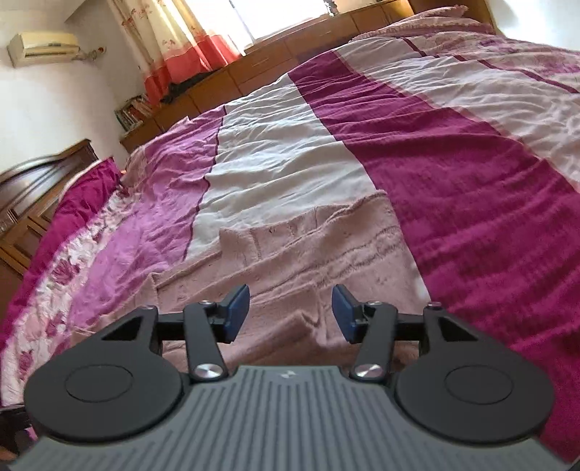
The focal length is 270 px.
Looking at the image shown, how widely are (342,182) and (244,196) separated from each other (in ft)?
0.542

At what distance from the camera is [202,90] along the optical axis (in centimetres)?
199.0

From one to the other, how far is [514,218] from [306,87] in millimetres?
754

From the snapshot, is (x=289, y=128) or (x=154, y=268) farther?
(x=289, y=128)

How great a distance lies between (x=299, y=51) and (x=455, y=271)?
7.431 ft

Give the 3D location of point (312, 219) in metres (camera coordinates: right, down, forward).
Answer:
(0.024, -0.007, 0.286)

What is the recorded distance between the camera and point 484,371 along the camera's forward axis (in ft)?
0.151

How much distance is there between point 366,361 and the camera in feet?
0.198

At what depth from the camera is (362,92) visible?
0.551m

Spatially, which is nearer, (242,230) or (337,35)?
(242,230)

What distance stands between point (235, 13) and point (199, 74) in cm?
80.6

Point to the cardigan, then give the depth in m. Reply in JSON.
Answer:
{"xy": [308, 254], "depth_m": 0.247}

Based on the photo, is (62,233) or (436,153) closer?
(436,153)

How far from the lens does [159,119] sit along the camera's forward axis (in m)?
2.055

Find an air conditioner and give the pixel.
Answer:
(44,47)

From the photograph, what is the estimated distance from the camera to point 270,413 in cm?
4.3

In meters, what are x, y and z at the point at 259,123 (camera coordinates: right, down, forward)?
(-0.081, -0.277, 0.692)

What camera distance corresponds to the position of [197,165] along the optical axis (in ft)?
2.388

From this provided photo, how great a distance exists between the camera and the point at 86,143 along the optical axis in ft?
5.144
